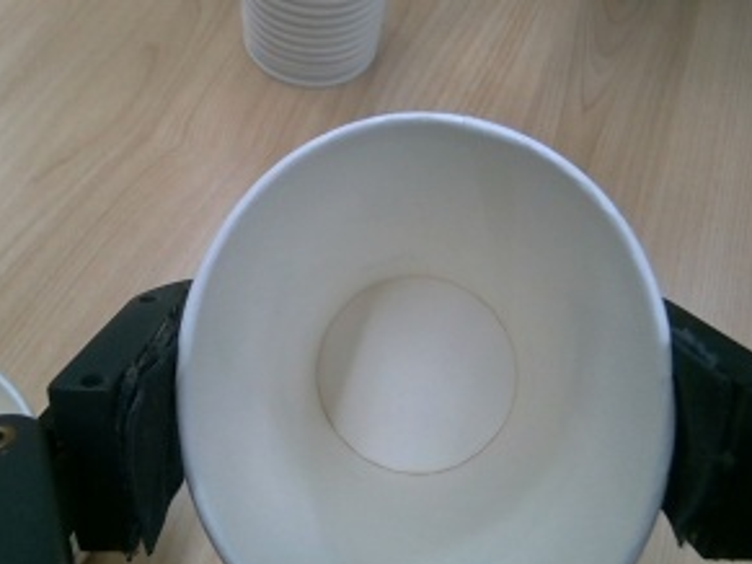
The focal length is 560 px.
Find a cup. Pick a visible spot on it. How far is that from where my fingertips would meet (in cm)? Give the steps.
Where the fingertips would meet: pixel (383, 348), depth ≈ 11.4 cm
Cup: pixel (419, 376), depth ≈ 13.1 cm
Forward = object depth − fingertip depth = 13.1 − 11.4 = 1.7 cm
Right of the fingertips ≈ 1.0 cm
Down from the fingertips ≈ 0.8 cm
Distance = √(forward² + right² + down²) = √(1.7² + 1.0² + 0.8²) = 2.1 cm
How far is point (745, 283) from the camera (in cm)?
26.5
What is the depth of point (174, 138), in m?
0.270
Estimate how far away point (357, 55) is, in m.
0.283
